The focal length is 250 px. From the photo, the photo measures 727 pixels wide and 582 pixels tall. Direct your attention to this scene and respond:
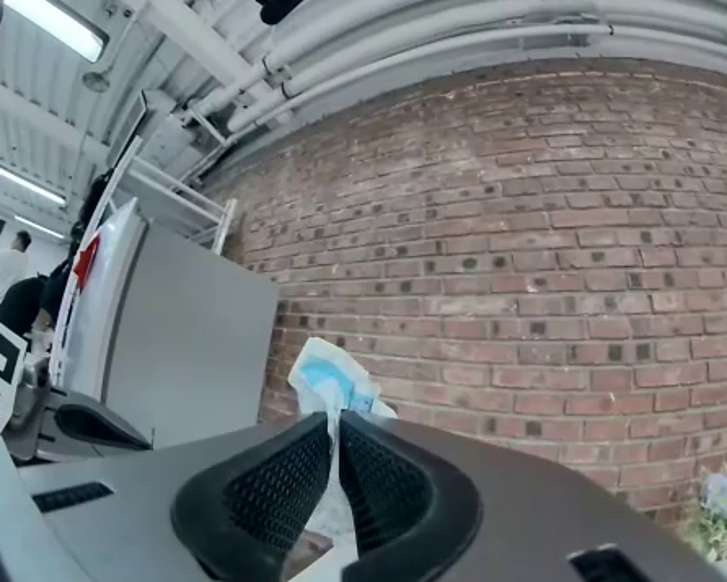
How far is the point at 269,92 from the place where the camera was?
1010mm

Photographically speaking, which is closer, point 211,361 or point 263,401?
point 211,361

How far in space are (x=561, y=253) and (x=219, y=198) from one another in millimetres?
1821

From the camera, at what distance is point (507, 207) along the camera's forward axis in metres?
0.643

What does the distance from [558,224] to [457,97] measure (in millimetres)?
679

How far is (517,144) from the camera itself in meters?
0.672

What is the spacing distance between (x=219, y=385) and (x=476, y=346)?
70.1cm

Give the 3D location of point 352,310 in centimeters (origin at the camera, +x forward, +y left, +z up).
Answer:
(76.9, 3.3, -6.2)

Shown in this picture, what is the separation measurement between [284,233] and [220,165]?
1192 millimetres

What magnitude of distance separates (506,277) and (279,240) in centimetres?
87.0

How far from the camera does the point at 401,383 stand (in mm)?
641

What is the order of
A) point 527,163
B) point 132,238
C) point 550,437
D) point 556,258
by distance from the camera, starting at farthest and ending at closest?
point 527,163, point 556,258, point 550,437, point 132,238

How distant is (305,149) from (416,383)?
119.5 centimetres

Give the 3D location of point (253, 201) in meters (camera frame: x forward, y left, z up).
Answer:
(1.222, 0.596, 0.491)

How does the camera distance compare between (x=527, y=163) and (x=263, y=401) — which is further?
(x=263, y=401)

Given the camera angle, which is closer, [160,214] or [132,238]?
[132,238]

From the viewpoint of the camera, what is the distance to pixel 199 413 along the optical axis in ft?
1.772

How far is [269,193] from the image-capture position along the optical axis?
3.841 feet

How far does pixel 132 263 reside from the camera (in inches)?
15.63

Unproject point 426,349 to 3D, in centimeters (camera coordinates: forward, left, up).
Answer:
(64.1, -16.8, -15.6)

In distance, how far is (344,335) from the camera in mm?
758

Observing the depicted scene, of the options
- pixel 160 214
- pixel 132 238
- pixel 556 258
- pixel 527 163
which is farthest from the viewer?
pixel 160 214

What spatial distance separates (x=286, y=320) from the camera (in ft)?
2.885
